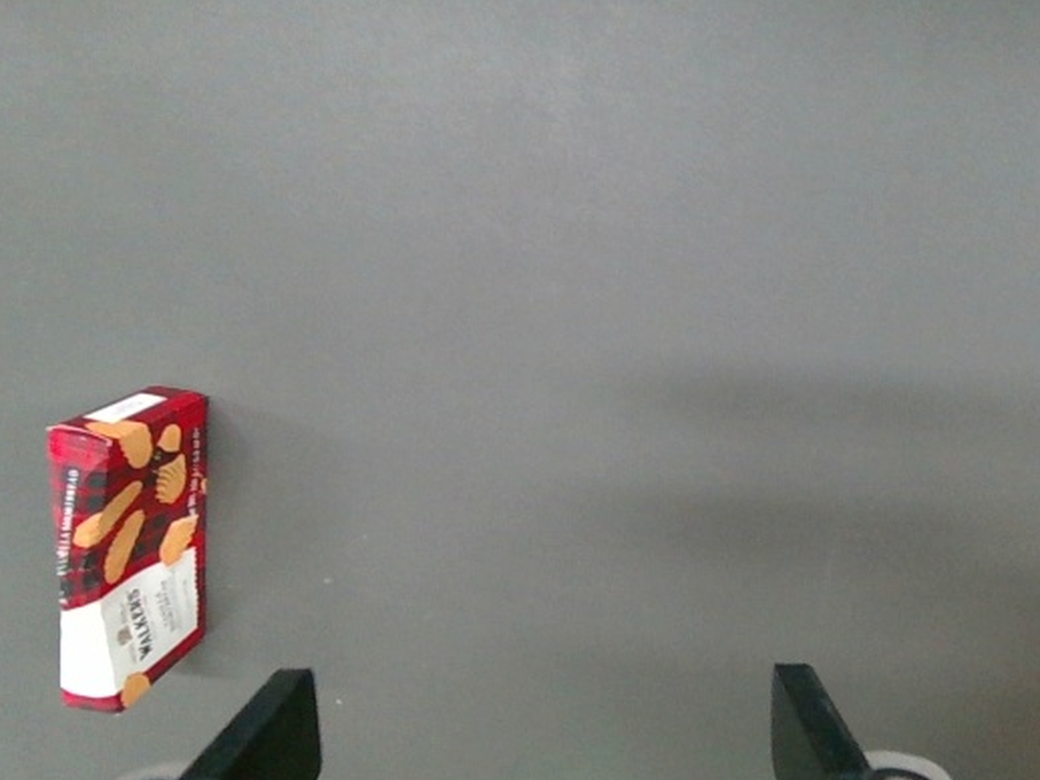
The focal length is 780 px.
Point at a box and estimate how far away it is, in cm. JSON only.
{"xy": [129, 463], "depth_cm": 50.9}
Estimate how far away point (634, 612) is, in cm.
59.7
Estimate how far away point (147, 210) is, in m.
0.534
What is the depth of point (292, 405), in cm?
56.9
